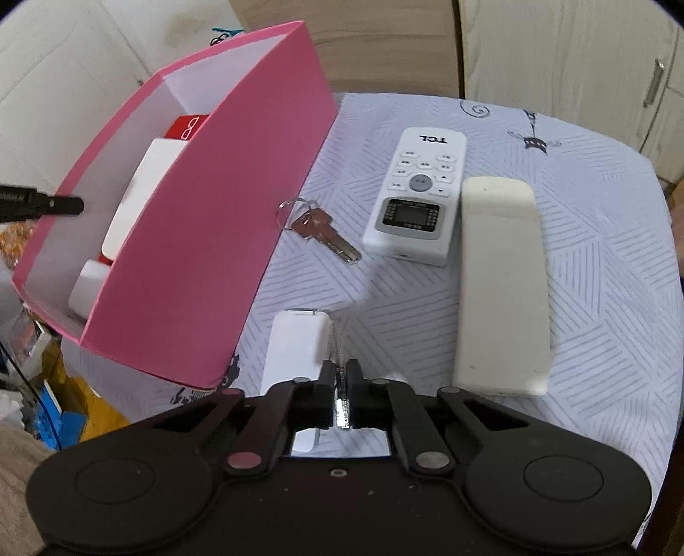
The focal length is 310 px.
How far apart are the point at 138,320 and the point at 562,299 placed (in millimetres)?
233

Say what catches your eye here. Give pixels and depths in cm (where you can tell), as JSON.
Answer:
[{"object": "ring", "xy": [280, 208]}, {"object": "pink box", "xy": [205, 239], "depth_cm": 16.3}, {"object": "cream bar", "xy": [500, 286], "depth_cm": 15.7}, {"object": "white TCL remote", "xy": [417, 197], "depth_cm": 20.0}, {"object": "white block", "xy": [296, 350], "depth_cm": 18.5}]

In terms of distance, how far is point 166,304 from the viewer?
144 millimetres

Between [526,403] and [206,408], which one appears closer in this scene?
[206,408]

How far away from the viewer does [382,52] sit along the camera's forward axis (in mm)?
481

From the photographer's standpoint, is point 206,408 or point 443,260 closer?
point 206,408

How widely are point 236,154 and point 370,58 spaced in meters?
0.527

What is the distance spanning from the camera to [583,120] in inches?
15.31

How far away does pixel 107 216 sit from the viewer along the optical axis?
0.265 metres

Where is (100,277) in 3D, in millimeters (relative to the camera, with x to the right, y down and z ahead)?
(-209, -16, 224)

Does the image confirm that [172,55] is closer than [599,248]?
No

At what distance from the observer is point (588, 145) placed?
0.641 ft

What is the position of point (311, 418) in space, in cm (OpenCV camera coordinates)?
(-0.8, 3.7, 9.1)

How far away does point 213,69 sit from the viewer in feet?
0.846

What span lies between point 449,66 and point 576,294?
525 mm

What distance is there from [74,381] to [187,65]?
95.0 cm

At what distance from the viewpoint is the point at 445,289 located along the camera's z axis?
0.184m

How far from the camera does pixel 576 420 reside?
0.129 m
